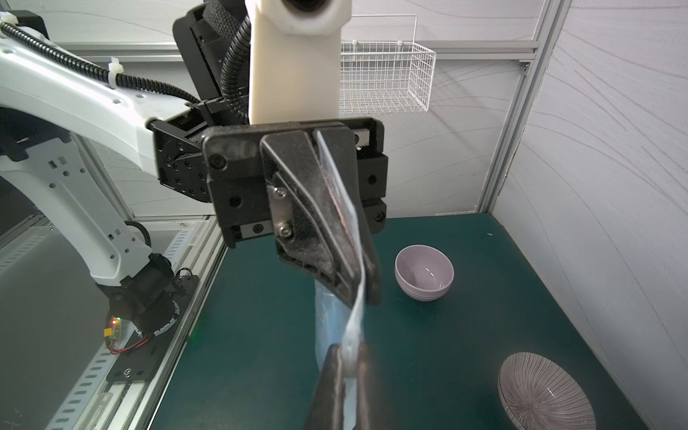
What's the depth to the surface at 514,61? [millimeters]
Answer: 572 millimeters
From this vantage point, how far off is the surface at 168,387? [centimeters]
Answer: 41.9 centimeters
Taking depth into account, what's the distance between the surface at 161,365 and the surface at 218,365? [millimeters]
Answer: 90 millimeters
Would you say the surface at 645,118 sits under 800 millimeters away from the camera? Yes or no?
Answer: yes
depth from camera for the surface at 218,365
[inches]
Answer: 17.5 inches
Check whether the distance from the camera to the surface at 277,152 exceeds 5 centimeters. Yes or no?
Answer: yes
